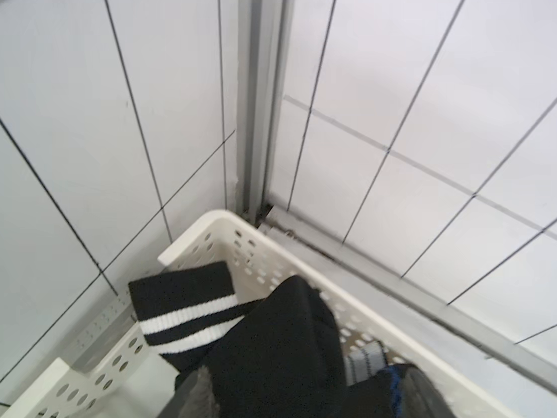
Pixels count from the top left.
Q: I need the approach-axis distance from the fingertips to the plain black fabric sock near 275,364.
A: 85 mm.
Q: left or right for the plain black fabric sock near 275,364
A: Left.
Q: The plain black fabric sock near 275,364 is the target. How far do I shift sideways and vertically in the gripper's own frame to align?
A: Left by 12 mm, down by 102 mm.
